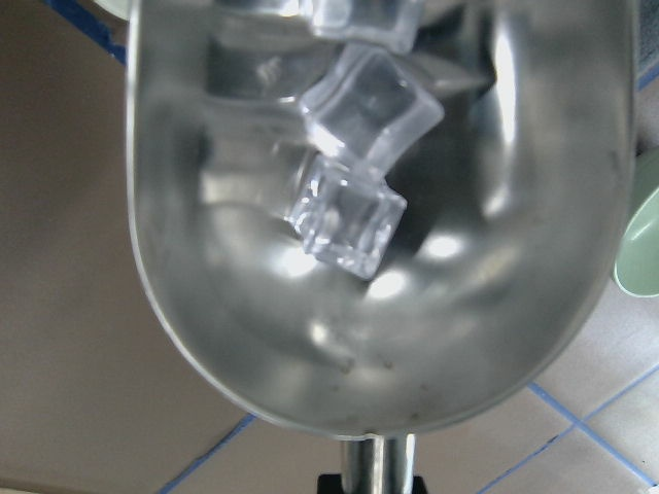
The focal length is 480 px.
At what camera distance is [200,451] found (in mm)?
436

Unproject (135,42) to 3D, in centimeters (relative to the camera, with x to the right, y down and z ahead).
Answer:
(-4.7, -4.9, 11.4)

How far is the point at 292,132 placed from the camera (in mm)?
127

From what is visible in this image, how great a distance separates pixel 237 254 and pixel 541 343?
8.4 cm

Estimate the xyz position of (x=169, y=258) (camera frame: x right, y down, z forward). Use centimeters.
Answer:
(-4.0, 0.3, 11.9)

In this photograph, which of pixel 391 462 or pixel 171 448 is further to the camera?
pixel 171 448

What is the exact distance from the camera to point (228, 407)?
41.2 centimetres

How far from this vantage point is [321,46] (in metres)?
0.12

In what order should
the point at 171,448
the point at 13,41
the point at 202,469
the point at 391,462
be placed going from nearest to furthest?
the point at 391,462, the point at 13,41, the point at 171,448, the point at 202,469

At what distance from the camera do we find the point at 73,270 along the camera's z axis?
0.30 meters

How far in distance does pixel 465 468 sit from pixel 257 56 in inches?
24.28

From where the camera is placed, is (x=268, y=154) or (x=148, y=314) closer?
(x=268, y=154)

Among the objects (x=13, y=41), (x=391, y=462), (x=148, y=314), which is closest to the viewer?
(x=391, y=462)

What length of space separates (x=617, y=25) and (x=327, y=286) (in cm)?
10.5

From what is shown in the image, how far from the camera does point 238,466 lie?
0.47 meters

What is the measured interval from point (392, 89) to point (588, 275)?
0.07m

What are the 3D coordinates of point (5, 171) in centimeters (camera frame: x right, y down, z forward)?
(-17.5, -4.0, 25.5)

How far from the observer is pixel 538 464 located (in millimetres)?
659

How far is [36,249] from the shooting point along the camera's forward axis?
28.5 cm

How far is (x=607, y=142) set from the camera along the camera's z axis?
0.13 meters

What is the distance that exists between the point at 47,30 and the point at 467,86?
0.671ft

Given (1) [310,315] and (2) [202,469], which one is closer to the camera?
(1) [310,315]

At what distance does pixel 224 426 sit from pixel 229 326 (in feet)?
1.12
